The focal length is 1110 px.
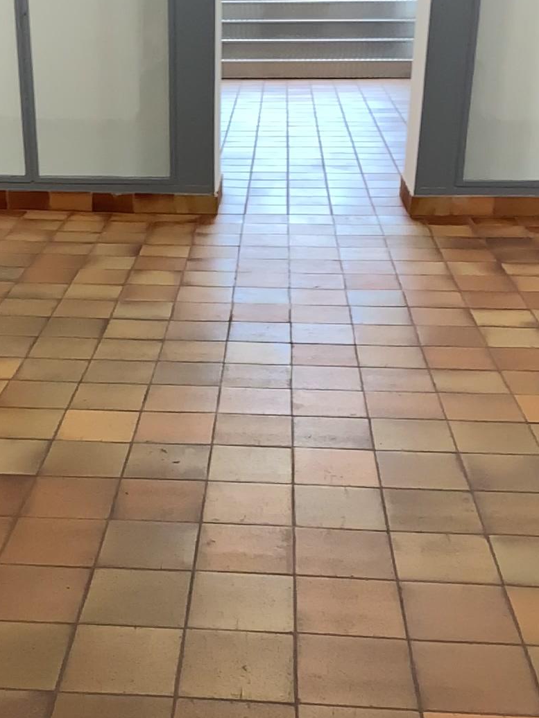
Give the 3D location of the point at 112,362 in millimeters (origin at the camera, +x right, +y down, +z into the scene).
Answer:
(-585, 15, 4104)

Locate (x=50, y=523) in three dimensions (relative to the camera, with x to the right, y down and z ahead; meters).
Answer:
(-0.59, 0.45, 2.94)

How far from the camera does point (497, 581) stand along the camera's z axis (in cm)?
276

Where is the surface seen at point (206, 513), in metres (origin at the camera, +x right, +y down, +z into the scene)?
(-0.17, 0.43, 3.02)

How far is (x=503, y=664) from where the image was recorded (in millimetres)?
2434

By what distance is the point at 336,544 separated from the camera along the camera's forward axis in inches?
114

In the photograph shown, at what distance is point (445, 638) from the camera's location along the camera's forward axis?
2520 mm

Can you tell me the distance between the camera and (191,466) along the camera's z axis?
3298 mm

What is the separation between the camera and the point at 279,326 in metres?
4.54

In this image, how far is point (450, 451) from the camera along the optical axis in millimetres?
3458

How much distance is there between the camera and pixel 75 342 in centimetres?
430

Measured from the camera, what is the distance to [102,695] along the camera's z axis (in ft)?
7.47
